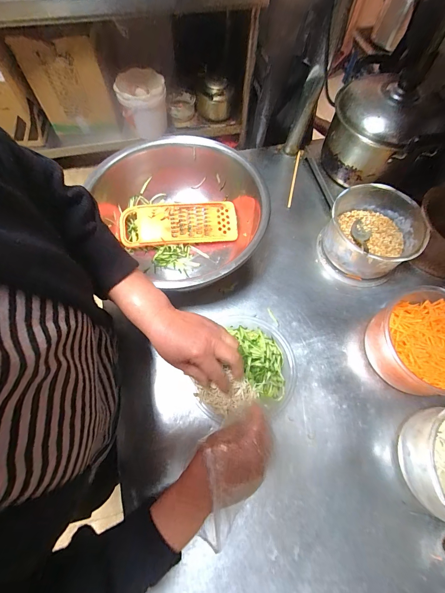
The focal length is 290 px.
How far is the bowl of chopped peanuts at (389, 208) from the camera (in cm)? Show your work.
Endpoints: (321, 232), (429, 232)
Real size ≈ 21.6 cm
Size in pixels = 429 − 321 = 108 px
Distance = focal length × real size / size in pixels = 290 × 21.6 / 108 = 58.0 cm
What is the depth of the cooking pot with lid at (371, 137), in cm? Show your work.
Endpoints: (372, 74), (371, 182)
Real size ≈ 22.2 cm
Size in pixels = √((372 − 371)² + (182 − 74)²) = 108 px
Distance = focal length × real size / size in pixels = 290 × 22.2 / 108 = 59.6 cm
